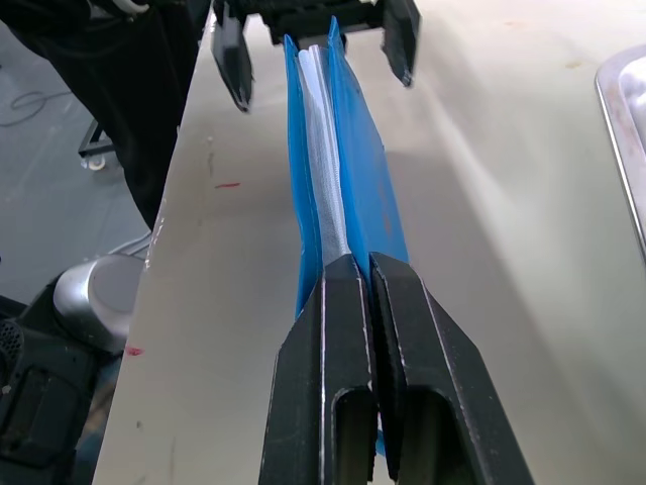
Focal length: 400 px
What's farther from the viewpoint: pixel (588, 406) or pixel (46, 467)? Answer: Pixel (46, 467).
What's farther from the viewpoint: pixel (277, 19) or pixel (447, 77)? Answer: Pixel (447, 77).
What's farther from the viewpoint: pixel (207, 170) or pixel (338, 344)? Answer: Pixel (207, 170).
depth of pixel (464, 158) Answer: 8.7 inches.
